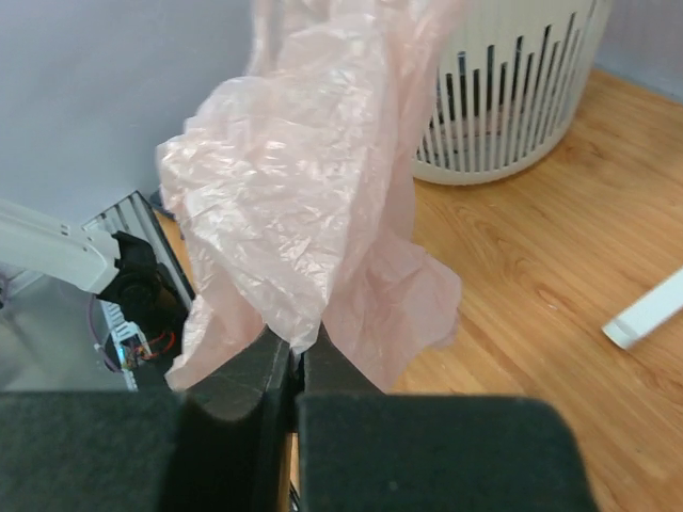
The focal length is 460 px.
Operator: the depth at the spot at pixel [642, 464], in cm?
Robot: 43.3 centimeters
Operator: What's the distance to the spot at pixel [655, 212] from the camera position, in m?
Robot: 0.568 meters
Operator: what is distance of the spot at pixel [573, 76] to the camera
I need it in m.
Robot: 0.516 meters
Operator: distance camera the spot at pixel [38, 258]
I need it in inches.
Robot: 18.3 inches
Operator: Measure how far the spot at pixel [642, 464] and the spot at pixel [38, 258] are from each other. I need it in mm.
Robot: 625 millimeters
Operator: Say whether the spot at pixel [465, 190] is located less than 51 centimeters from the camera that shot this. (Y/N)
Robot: N
